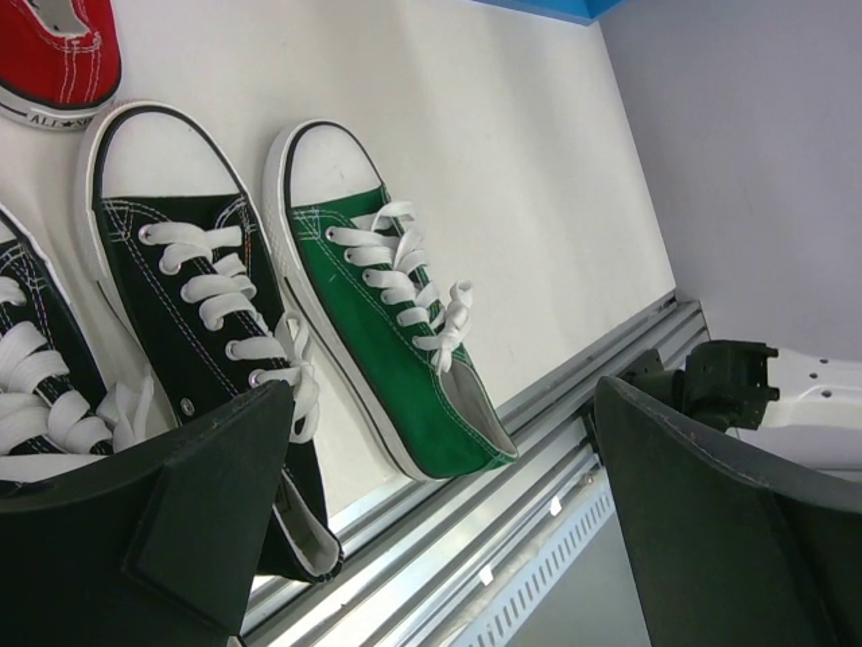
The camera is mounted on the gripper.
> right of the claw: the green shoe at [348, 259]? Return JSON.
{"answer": false}
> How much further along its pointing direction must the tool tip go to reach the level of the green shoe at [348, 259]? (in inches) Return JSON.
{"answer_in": 6.1}
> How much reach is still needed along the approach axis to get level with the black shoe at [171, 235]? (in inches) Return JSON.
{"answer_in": 4.0}
